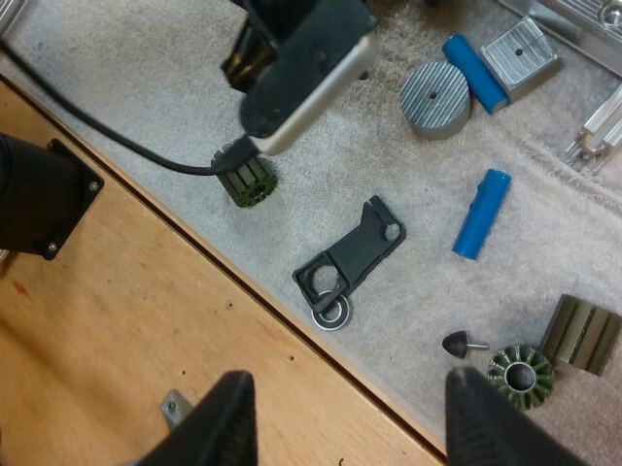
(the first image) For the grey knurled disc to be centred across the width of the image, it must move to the left.
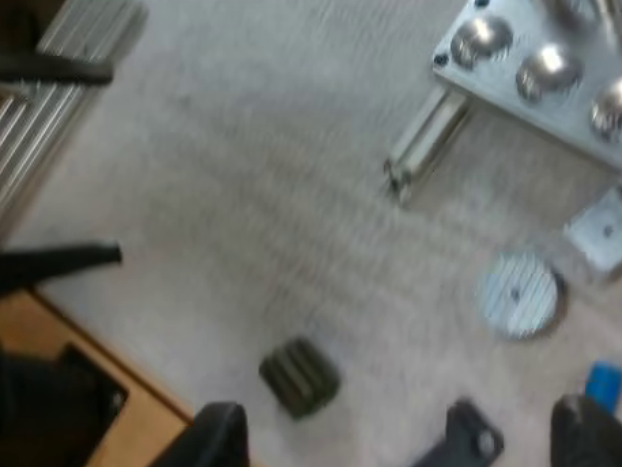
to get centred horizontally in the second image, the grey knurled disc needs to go left.
